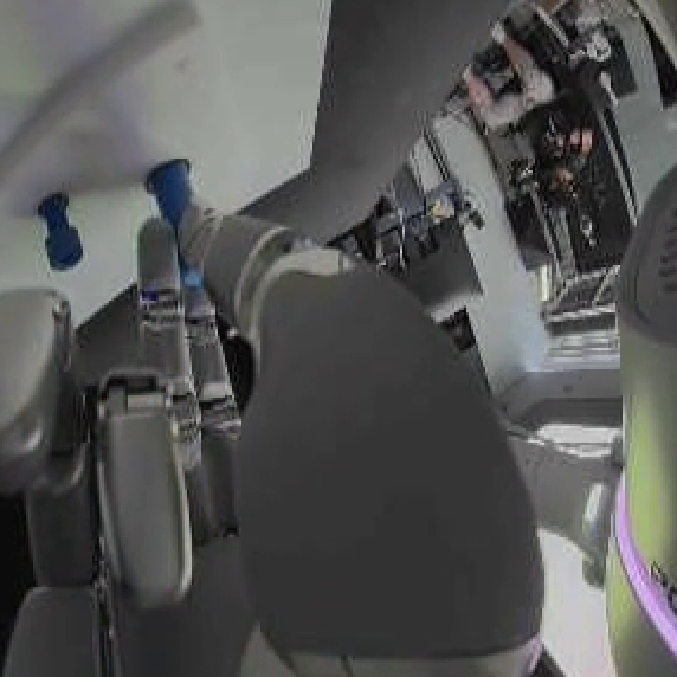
The distance between the lens and the spot at (53,218) is 7.8 cm.
The camera's distance to the spot at (214,140) comes out to 12.8 cm.
Of the spot at (427,24) and the spot at (65,195), the more remote from the camera is the spot at (427,24).
Looking at the spot at (337,10) and the spot at (27,202), the camera sits closer to the spot at (27,202).
